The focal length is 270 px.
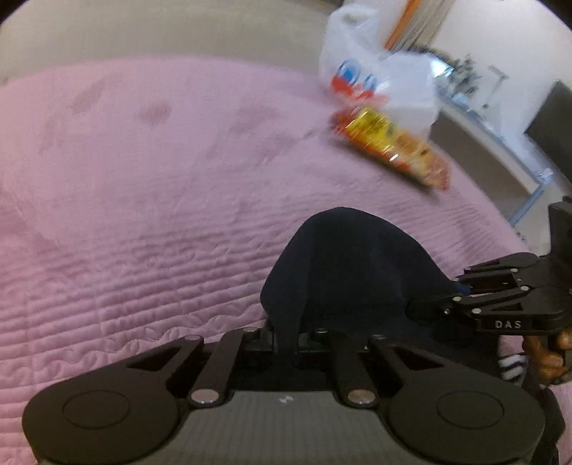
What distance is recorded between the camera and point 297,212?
268 millimetres

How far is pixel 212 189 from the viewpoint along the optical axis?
25.2 centimetres

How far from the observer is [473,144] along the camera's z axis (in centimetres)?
136.2

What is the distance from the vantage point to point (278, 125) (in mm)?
398

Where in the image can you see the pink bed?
[142, 178]

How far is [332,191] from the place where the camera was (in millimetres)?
314

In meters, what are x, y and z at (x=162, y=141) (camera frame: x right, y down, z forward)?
(-0.146, -0.135, 0.281)

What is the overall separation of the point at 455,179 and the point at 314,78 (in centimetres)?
56.6

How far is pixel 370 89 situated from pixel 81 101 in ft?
2.158

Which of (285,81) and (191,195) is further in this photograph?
(285,81)

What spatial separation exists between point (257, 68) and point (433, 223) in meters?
0.665

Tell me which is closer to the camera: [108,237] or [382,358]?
[382,358]

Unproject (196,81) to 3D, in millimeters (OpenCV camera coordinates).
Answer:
(-180, -358, 455)

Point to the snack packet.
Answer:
(393, 150)

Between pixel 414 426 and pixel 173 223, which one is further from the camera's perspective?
pixel 173 223

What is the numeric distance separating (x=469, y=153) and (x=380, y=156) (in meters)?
1.595

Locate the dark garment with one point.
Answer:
[343,264]

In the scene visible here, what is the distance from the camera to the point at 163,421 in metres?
0.047

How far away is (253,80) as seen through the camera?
1.801 ft

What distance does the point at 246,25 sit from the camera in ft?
3.306
